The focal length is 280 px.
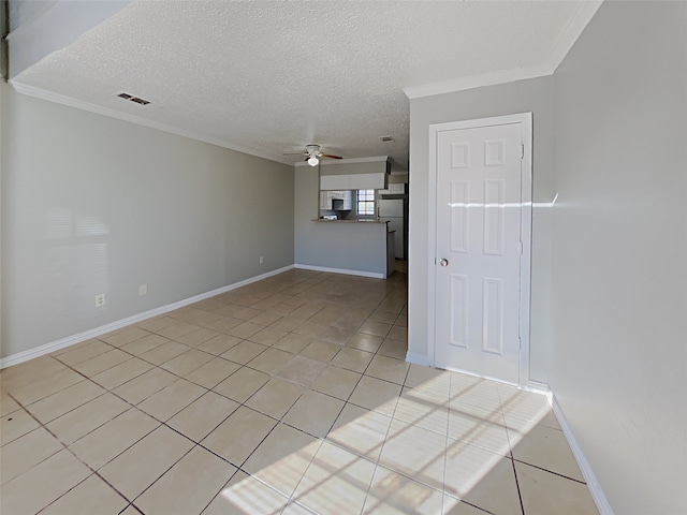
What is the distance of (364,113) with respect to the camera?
3.08 metres

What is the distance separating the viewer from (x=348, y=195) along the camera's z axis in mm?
6145

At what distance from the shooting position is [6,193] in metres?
2.36

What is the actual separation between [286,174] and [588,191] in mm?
5368

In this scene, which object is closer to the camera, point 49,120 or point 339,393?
point 339,393

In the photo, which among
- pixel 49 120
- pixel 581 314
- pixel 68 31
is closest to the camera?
pixel 581 314

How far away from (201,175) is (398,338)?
11.7 feet

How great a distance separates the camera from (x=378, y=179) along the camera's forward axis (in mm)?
5543

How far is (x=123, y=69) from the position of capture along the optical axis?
7.06 ft

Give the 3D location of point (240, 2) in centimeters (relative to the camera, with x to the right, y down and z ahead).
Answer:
(-54, -134, 146)

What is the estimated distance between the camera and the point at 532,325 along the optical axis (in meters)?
2.08

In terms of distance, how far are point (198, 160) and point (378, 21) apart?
3.34m

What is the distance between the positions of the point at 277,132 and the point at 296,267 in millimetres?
3276

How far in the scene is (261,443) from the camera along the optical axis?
63.7 inches

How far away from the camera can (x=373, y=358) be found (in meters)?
2.56

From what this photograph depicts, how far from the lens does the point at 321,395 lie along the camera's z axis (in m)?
2.04

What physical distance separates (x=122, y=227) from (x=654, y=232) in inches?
167

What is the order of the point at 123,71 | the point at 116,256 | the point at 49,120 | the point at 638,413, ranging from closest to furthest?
the point at 638,413
the point at 123,71
the point at 49,120
the point at 116,256

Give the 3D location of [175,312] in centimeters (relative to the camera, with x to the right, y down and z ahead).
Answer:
(-223, 73, 370)

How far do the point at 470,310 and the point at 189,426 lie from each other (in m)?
2.16

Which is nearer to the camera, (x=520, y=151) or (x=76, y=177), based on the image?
(x=520, y=151)

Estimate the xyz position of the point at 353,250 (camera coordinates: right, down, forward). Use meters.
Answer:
(0.22, -0.15, 5.95)

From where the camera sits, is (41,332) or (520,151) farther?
(41,332)
